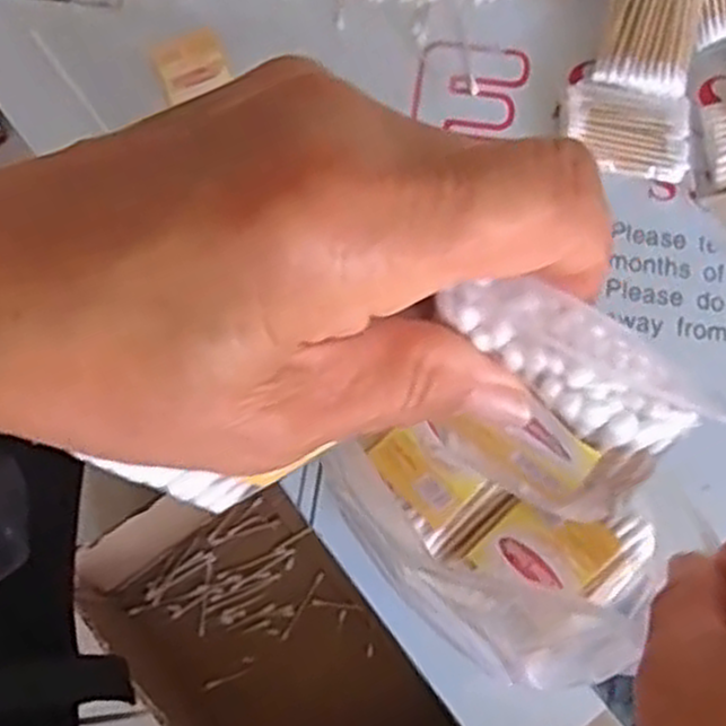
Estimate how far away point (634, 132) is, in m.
0.529
